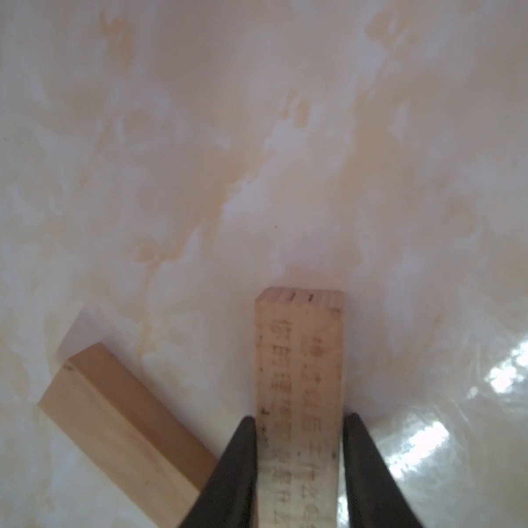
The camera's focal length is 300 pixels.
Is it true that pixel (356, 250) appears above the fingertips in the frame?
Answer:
Yes.
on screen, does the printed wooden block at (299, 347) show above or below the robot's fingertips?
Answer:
Above.
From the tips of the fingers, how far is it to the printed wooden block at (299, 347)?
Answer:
~1.3 inches.
